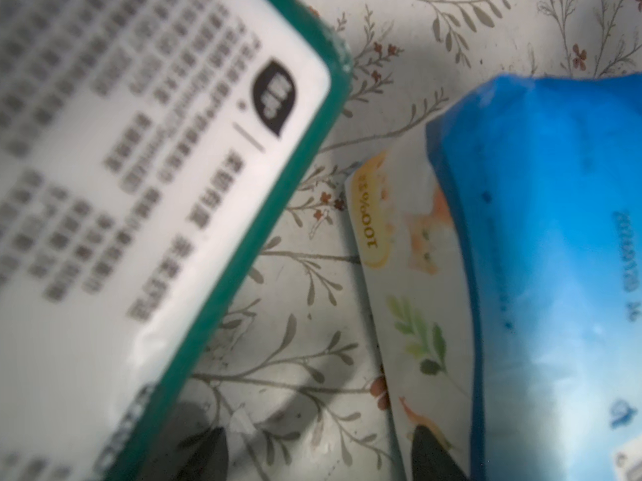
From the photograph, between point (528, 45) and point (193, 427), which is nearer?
point (193, 427)

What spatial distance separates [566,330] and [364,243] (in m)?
0.057

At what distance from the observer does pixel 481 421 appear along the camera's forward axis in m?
0.075

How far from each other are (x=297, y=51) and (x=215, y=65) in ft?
0.044

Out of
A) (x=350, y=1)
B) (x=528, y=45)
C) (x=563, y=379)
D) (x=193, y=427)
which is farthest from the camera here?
(x=528, y=45)

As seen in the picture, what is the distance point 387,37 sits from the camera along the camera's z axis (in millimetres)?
131

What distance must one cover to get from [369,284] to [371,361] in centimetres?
3.0

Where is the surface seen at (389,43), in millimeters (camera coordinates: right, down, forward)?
(26, -70, 131)

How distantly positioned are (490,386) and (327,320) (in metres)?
0.055

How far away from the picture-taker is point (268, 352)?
4.13 inches

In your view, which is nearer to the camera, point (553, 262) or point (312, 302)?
point (553, 262)

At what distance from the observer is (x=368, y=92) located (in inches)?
4.96

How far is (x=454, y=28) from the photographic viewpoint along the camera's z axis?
14.6cm

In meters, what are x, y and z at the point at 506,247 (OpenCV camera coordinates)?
(0.037, 0.002, 0.067)

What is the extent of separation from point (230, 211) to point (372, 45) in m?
0.108

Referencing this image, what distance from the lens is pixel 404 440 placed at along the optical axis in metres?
0.112

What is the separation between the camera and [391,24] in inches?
5.20

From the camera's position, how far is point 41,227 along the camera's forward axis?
0.037 meters

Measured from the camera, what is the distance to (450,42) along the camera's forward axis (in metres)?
0.145

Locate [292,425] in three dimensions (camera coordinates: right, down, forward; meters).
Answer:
(-0.009, 0.057, 0.107)

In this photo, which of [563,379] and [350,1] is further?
[350,1]

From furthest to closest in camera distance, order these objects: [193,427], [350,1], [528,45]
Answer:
[528,45] → [350,1] → [193,427]

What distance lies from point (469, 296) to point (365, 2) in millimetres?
109
